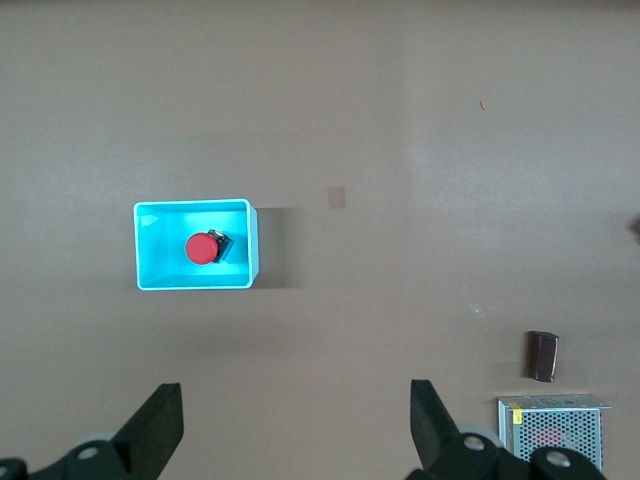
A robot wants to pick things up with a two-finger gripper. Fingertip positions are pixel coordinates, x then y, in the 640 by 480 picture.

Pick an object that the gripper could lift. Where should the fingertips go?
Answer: [[203, 225], [211, 270]]

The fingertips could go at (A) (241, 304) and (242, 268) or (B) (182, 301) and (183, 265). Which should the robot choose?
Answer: B

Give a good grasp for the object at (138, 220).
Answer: [[201, 272], [202, 293]]

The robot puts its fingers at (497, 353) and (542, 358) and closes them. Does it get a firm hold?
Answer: No

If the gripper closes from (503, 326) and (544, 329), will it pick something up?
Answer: No

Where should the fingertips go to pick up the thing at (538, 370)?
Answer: [[521, 352], [561, 358]]

